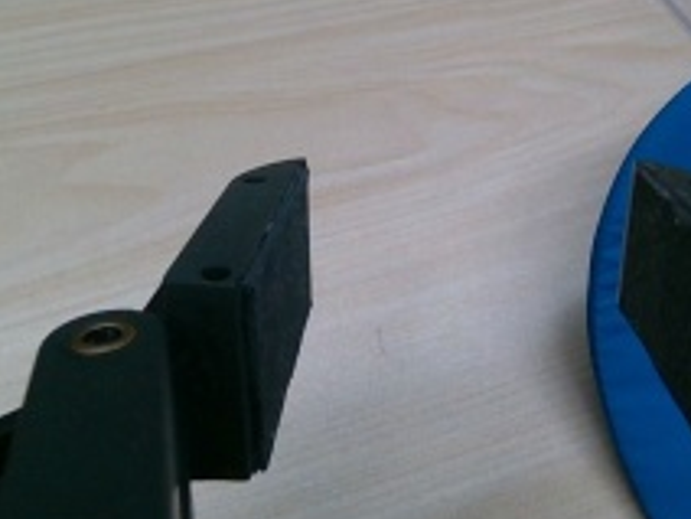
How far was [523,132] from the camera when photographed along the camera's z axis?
0.202 meters

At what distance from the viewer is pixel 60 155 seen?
7.90 inches

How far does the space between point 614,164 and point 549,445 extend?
0.086 metres

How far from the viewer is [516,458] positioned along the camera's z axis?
15.0 centimetres

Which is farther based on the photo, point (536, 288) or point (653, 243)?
point (536, 288)

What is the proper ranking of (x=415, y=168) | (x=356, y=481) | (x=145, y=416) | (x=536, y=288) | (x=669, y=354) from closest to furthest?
1. (x=145, y=416)
2. (x=669, y=354)
3. (x=356, y=481)
4. (x=536, y=288)
5. (x=415, y=168)

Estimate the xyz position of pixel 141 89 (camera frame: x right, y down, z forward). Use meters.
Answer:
(-0.059, -0.050, 0.214)

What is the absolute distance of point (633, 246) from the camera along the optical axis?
0.342 ft

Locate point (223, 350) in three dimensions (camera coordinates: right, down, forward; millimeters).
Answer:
(-13, 10, 80)

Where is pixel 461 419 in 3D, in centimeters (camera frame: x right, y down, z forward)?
(2.6, 3.5, 15.5)

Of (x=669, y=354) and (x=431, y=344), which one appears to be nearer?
(x=669, y=354)

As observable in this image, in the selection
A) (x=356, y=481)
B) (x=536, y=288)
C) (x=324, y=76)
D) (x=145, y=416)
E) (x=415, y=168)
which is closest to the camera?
(x=145, y=416)

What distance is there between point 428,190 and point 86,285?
88 millimetres

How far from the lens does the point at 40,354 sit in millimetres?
74

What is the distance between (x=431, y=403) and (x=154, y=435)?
10.3cm

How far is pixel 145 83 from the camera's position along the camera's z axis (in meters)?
0.216

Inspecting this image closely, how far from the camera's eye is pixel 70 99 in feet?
0.697

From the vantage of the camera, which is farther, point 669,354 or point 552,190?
point 552,190

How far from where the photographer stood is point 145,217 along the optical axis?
0.188 meters

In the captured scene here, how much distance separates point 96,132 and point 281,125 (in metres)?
0.051

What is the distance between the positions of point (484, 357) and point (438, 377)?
0.039 feet

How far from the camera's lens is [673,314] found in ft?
0.295
